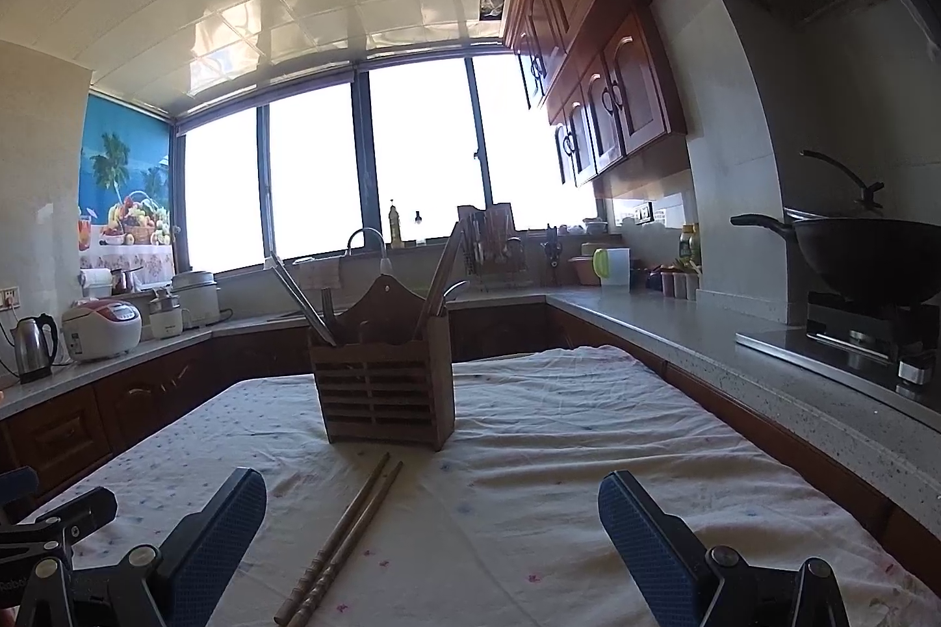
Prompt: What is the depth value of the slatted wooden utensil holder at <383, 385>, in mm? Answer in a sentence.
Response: I'd say 420 millimetres.

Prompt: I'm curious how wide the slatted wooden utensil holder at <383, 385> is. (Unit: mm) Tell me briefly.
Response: Close to 157 millimetres.

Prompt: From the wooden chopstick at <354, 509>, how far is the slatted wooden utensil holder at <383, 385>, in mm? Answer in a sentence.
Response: I'd say 147 millimetres.

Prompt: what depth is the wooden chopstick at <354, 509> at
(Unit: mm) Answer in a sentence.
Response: Its depth is about 309 millimetres.

